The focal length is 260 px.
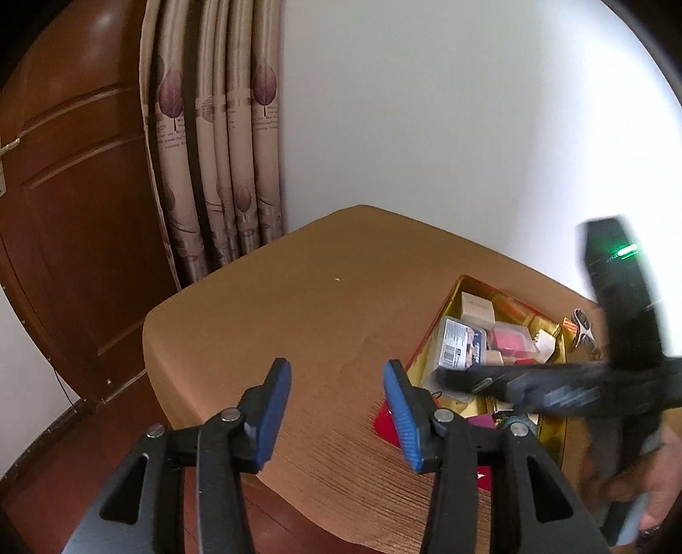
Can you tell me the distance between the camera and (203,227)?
0.72 metres

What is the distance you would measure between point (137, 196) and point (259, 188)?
1.310ft

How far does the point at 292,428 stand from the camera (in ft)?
0.72

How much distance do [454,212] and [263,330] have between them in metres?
0.51

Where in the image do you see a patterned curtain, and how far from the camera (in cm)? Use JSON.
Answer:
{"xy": [221, 170], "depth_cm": 66.1}

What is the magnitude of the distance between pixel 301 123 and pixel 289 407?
2.565 feet

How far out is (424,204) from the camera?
0.61m

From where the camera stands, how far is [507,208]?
48.0 centimetres

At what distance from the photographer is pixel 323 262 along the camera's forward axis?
441 millimetres

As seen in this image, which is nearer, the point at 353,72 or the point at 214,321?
the point at 214,321

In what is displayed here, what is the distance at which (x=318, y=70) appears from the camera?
555mm

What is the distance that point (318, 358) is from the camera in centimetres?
28.6

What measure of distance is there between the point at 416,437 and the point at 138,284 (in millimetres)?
850

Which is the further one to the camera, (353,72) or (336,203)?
(336,203)

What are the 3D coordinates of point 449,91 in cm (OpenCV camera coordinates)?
(25.2, -44.1, 41.6)

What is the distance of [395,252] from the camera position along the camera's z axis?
48.2cm

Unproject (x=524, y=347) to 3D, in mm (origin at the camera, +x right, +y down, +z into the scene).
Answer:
(244, 74, 271)

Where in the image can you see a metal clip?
(581,327)

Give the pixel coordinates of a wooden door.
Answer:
(76,191)

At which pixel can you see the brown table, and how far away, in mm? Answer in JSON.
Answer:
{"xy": [298, 319], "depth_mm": 334}

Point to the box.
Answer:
(460, 290)
